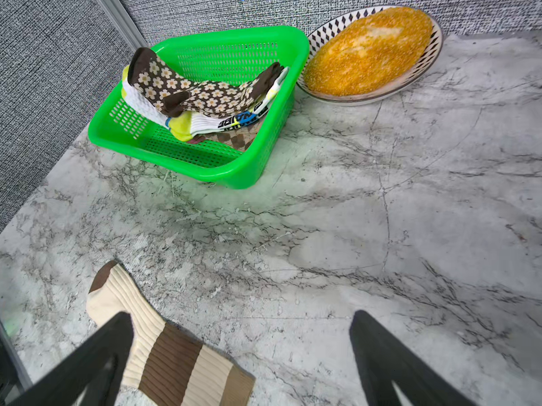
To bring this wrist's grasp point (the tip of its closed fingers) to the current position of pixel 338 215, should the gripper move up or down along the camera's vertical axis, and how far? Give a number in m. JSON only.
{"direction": "up", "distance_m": 0.033}

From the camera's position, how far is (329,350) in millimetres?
254

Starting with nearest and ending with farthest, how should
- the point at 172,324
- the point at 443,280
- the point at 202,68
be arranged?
1. the point at 443,280
2. the point at 172,324
3. the point at 202,68

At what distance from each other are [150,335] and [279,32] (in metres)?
0.455

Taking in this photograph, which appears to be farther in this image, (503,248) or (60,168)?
(60,168)

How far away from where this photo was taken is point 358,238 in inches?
11.69

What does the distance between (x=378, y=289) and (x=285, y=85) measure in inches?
9.94

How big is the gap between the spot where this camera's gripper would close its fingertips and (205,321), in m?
0.233

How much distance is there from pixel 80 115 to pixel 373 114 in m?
0.792

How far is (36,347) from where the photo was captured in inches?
13.00

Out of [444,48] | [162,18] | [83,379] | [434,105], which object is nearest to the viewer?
[83,379]

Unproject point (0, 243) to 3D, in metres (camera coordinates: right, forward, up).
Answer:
(-0.658, 0.470, -0.092)

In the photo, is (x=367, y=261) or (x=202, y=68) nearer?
(x=367, y=261)

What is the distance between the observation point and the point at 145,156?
31.0 cm

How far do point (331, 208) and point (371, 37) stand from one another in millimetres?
227

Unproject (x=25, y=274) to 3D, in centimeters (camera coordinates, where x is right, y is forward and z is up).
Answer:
(-50.2, 40.4, -13.8)

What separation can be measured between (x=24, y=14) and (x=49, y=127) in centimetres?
25.0

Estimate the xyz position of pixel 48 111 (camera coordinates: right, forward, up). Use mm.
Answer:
(-623, 551, 238)

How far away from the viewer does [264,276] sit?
30.1 cm

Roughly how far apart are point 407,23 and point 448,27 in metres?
0.131

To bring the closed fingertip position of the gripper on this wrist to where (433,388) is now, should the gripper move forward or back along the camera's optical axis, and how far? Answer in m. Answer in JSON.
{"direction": "back", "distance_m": 0.028}

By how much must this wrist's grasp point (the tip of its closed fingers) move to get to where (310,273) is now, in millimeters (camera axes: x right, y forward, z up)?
(58, 195, -32)

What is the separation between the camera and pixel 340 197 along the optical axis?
32.5 cm

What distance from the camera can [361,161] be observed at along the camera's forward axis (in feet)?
1.113

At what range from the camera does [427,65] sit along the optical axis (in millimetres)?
331

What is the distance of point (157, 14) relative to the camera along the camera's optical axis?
0.606 metres

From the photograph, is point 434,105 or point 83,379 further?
point 434,105
